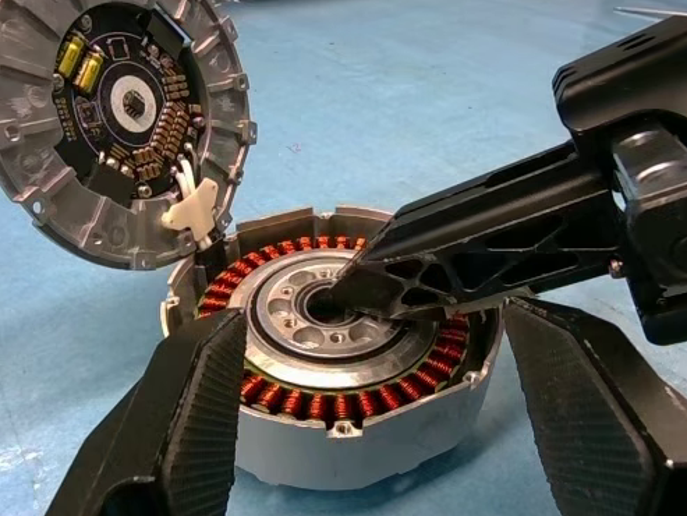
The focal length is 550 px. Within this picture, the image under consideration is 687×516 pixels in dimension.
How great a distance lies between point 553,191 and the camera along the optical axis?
0.11 metres

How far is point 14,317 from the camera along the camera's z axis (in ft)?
0.59

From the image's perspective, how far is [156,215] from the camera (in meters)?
0.15

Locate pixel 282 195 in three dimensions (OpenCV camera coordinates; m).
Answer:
(-0.028, -0.028, 0.249)

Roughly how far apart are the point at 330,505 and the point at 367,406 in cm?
2.9

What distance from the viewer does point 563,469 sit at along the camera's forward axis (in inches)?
3.42

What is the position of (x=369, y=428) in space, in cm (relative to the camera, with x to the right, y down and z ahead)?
(0.5, 3.5, 11.3)

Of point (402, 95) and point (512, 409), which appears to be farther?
point (402, 95)

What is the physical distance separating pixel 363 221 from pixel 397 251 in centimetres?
5.5

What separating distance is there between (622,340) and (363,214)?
0.345ft

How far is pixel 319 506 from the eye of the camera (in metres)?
0.13

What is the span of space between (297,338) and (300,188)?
0.419 feet

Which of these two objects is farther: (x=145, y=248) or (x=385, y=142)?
(x=385, y=142)

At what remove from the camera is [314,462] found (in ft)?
0.39

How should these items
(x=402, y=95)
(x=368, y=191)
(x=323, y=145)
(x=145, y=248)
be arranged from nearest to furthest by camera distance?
1. (x=145, y=248)
2. (x=368, y=191)
3. (x=323, y=145)
4. (x=402, y=95)

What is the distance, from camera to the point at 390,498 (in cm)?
13.6

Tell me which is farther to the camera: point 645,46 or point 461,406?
point 461,406

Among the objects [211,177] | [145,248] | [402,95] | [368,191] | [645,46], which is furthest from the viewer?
[402,95]

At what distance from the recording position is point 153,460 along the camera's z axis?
0.06 meters

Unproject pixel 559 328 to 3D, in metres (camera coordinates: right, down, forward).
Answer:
(0.036, 0.012, 0.094)

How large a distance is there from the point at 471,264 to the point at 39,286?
0.16m

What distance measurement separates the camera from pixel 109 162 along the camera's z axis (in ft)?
0.45

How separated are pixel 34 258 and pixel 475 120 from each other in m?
0.25
